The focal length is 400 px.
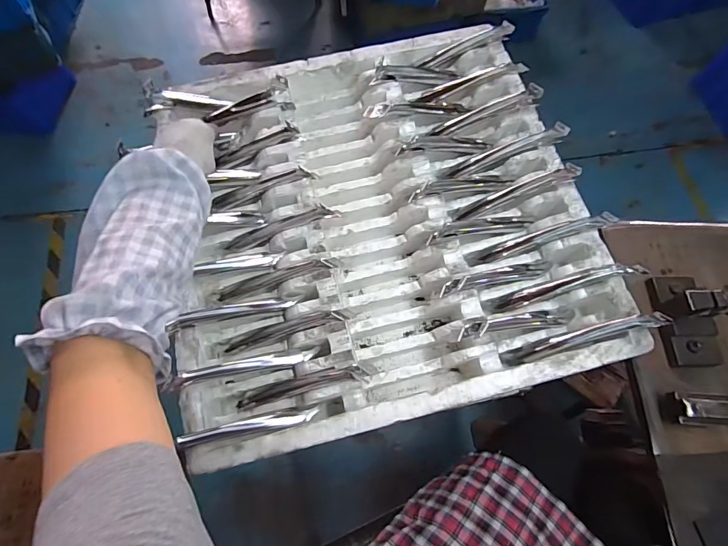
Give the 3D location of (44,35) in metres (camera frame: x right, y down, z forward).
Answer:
(-1.103, -0.820, 1.398)

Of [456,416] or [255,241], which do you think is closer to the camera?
[255,241]

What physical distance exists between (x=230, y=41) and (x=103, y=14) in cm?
54.6

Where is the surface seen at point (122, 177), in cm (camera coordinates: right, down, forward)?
(-26.2, -10.4, 43.8)

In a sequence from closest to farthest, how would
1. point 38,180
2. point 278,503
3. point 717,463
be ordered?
point 717,463, point 278,503, point 38,180

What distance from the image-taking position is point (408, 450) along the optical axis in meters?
1.210

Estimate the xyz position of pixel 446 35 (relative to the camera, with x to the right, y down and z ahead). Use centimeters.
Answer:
(13.1, -37.6, 64.1)

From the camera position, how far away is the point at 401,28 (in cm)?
169.4

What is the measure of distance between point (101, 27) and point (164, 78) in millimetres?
411

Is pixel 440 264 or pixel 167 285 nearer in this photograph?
pixel 167 285

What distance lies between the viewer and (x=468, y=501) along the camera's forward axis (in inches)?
21.59

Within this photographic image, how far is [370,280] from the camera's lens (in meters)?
0.545

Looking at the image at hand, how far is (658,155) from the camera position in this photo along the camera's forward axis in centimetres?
158.1

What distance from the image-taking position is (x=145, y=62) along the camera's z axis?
1.713m

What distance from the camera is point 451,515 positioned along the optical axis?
0.534 m

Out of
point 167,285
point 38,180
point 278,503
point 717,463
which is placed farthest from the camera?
point 38,180

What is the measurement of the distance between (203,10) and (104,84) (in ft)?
1.859

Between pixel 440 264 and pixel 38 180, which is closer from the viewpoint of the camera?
pixel 440 264

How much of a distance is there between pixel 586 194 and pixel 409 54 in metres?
1.284

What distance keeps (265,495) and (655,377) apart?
995 mm

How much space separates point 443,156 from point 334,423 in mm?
400

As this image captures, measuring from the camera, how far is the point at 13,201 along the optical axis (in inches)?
59.19

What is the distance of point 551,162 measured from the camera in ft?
1.848
